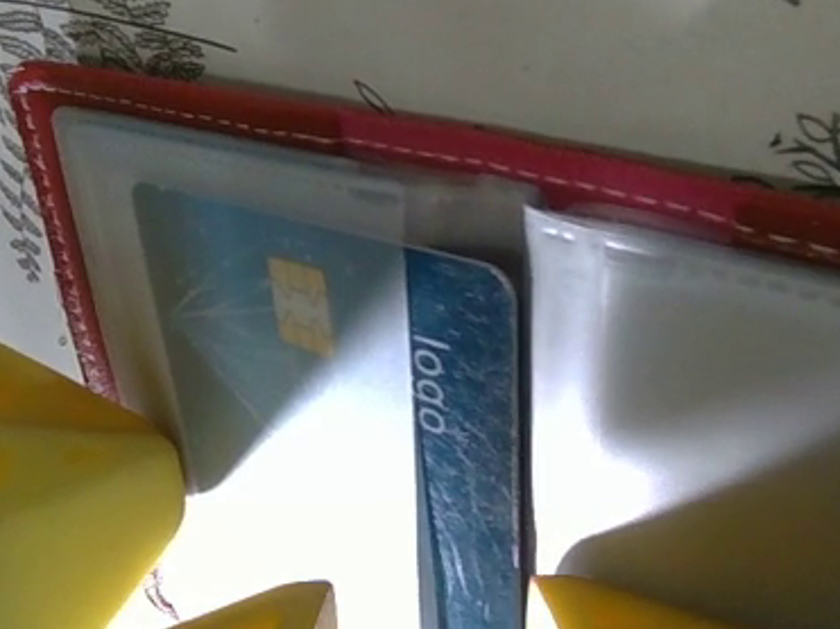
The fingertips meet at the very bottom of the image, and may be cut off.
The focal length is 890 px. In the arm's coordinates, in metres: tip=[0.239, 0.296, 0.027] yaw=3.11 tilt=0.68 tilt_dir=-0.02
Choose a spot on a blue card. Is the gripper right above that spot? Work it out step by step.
Blue card: at (458, 297)
Spot straight below the gripper: (480, 576)
Offset right in the picture ≈ -0.002 m
Offset up in the picture ≈ 0.035 m
Picture right, in the arm's axes = (cos(yaw), sin(yaw)) = (cos(3.11), sin(3.11)) = (-1.000, 0.032)
Picture up, in the arm's axes = (-sin(yaw), cos(yaw)) = (-0.032, -1.000)
Move = offset right · picture right + offset up · picture up = -0.002 · (-1.000, 0.032) + 0.035 · (-0.032, -1.000) = (0.001, -0.035) m
Goal = tip + move = (0.239, 0.296) + (0.001, -0.035) = (0.240, 0.261) m
Distance to move = √(0.001² + (-0.035)²) = 0.035 m
Lined up (within 0.02 m)? 0.035 ≥ 0.02, so no
